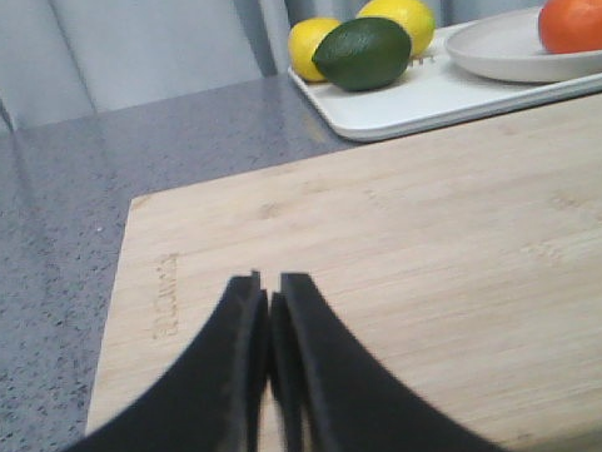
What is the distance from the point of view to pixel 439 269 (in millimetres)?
253

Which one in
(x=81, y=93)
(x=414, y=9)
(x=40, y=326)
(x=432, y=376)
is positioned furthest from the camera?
(x=81, y=93)

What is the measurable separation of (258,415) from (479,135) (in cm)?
30.7

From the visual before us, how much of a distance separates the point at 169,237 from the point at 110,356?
9.2 cm

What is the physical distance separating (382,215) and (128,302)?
0.12 metres

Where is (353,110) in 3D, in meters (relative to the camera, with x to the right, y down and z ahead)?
(0.043, -0.094, 0.499)

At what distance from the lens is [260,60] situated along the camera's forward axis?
0.69 meters

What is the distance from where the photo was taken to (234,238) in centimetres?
30.5

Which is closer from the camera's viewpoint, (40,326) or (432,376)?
(432,376)

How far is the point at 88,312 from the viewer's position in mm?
299

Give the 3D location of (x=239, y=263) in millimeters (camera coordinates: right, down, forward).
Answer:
(-28, 17, 282)

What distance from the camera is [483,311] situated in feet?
0.74

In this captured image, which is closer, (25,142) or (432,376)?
(432,376)

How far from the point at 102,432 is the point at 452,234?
227 millimetres

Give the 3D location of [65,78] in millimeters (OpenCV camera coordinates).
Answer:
(-250, -157, 633)

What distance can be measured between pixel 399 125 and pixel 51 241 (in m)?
0.24

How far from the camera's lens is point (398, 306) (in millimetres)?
236

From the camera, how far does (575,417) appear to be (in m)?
0.18

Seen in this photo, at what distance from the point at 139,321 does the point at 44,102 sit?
0.47 meters

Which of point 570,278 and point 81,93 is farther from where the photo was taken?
point 81,93

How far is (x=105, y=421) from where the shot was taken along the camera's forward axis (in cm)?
20.7

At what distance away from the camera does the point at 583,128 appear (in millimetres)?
356

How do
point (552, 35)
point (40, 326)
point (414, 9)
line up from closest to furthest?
1. point (40, 326)
2. point (552, 35)
3. point (414, 9)
